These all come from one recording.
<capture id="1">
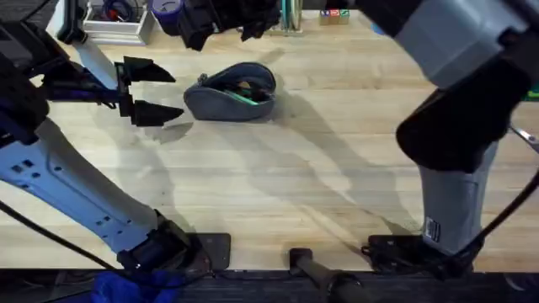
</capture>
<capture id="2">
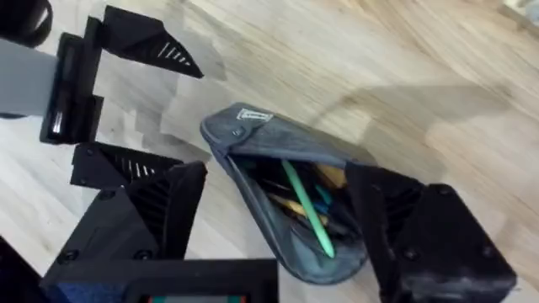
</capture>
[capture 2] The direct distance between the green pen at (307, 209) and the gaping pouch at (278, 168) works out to 2 inches.
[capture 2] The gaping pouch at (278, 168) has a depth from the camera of 13 inches.
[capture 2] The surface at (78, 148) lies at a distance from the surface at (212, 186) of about 6 inches.
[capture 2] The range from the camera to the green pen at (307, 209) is 13 inches.
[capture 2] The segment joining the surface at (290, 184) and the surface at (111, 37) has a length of 9 inches.
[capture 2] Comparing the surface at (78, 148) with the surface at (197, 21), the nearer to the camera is the surface at (78, 148).
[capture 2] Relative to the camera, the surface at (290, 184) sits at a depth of 13 inches.
